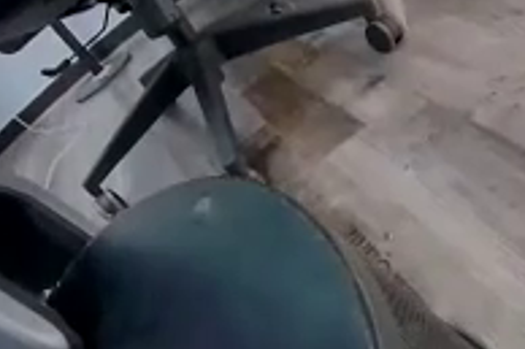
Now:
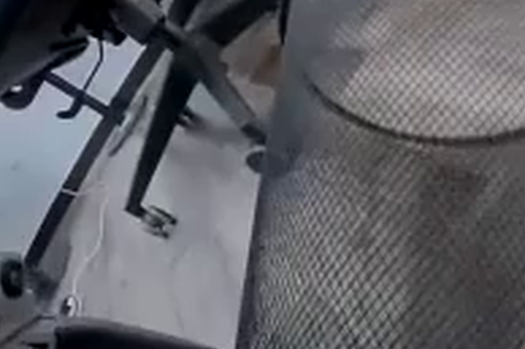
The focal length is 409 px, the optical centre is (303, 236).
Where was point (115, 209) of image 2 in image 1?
[70, 172]
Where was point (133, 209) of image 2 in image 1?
[91, 188]
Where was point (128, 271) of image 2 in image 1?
hidden
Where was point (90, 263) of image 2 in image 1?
hidden
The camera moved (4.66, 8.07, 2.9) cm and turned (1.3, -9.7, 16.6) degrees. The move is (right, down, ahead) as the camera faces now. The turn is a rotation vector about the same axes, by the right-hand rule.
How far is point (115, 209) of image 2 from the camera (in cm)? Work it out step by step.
Same point in image 1: (70, 172)
Lens distortion: too large to triangulate
Estimated depth ≈ 124.7 cm
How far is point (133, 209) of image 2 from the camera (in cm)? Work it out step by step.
Same point in image 1: (91, 188)
Lens distortion: too large to triangulate
Estimated depth ≈ 80.3 cm
